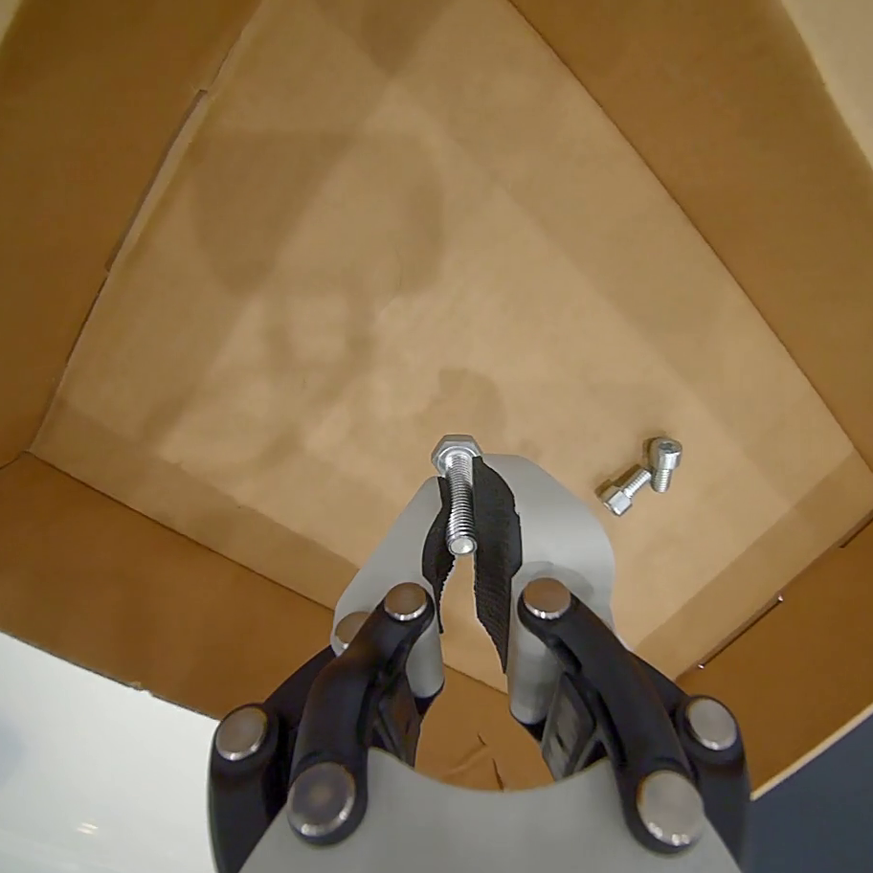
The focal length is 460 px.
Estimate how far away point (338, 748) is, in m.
0.06
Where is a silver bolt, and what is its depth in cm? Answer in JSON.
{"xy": [662, 451], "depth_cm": 17.9}
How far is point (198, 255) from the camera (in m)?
0.14
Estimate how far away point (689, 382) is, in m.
0.18
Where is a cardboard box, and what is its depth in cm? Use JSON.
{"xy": [229, 254], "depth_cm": 13.6}
